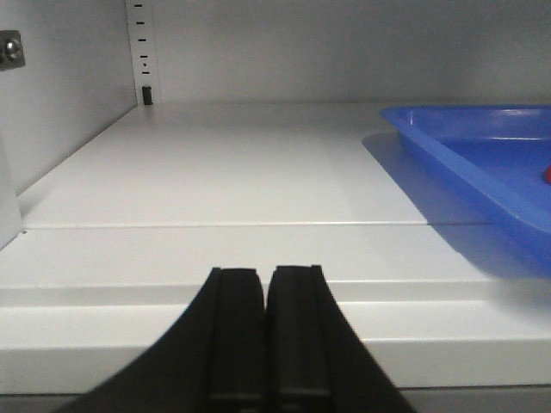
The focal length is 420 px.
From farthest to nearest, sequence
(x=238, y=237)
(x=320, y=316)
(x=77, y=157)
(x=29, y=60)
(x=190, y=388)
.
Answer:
(x=77, y=157)
(x=29, y=60)
(x=238, y=237)
(x=320, y=316)
(x=190, y=388)

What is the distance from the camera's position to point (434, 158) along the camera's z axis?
255mm

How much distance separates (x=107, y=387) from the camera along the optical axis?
0.065m

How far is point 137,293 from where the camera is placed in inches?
7.53

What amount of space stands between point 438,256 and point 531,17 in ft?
1.596

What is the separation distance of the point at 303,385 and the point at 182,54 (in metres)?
0.535

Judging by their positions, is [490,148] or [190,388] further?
[490,148]

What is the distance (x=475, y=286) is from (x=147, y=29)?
491 mm

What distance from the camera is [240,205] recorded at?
0.269m

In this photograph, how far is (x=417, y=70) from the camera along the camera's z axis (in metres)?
0.563

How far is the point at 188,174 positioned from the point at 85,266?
0.129 m

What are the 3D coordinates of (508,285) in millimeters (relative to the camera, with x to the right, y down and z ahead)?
(106, 43, 187)

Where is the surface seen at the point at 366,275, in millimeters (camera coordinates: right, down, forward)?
(47, 41, 198)

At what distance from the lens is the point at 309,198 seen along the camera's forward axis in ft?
0.914

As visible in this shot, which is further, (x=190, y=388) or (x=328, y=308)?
(x=328, y=308)

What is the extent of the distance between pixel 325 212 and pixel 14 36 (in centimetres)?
18.5

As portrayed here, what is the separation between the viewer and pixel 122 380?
0.066 meters

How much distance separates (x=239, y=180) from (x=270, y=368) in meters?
0.238

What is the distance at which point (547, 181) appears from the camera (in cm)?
28.7

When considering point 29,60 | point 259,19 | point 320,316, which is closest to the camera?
point 320,316

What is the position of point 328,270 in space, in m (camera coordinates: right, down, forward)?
(0.030, 0.039, 0.201)

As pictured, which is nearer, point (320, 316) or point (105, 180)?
point (320, 316)

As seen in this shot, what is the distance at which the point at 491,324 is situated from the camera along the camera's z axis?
0.181 metres
